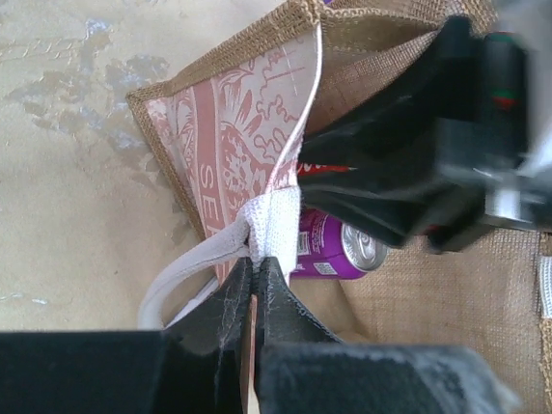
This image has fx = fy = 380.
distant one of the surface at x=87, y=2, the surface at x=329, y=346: the surface at x=87, y=2
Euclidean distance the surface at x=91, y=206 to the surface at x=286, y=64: 204 millimetres
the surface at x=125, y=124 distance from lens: 319 millimetres
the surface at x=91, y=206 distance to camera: 294 millimetres
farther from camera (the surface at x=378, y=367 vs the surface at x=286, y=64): the surface at x=286, y=64
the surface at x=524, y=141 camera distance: 121 millimetres
